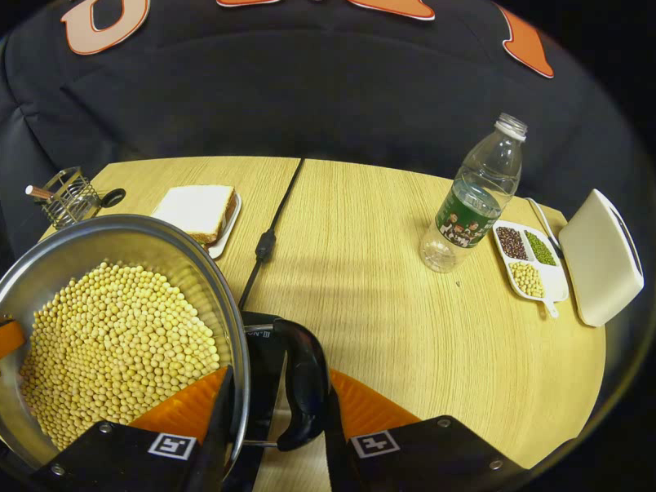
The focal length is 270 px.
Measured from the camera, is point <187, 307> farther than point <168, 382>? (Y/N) Y
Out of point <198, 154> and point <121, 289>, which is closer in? point <121, 289>
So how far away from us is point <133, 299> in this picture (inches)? 6.8
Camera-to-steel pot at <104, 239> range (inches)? 6.7
